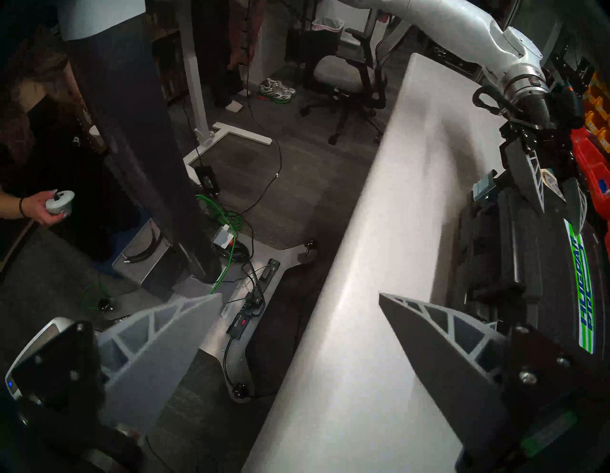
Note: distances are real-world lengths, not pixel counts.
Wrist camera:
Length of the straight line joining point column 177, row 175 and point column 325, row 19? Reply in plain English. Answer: I'd say 231.3 cm.
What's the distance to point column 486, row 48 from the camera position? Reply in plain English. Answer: I'd say 25.9 cm.
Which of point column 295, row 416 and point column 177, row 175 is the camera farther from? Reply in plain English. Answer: Point column 177, row 175, it's more distant.
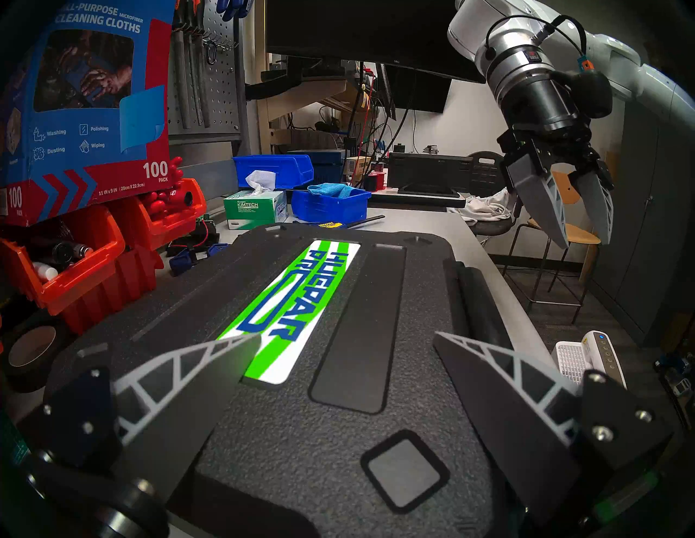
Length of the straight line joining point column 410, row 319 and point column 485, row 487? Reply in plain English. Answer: I'd say 7.9 cm.
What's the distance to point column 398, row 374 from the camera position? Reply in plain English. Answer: I'd say 10.1 cm.
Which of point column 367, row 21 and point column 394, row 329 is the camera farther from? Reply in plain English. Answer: Point column 367, row 21, it's more distant.
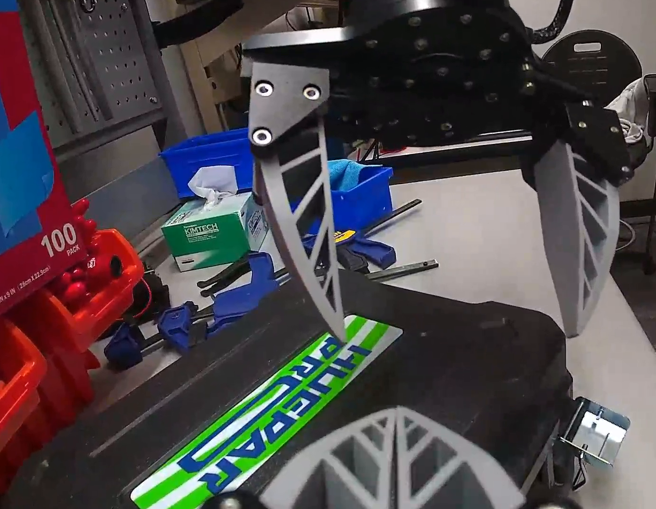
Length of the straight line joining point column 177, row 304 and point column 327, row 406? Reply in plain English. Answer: I'd say 44.4 cm.
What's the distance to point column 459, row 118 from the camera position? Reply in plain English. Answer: I'd say 18.8 cm.
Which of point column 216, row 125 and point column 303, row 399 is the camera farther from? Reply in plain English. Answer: Point column 216, row 125, it's more distant.
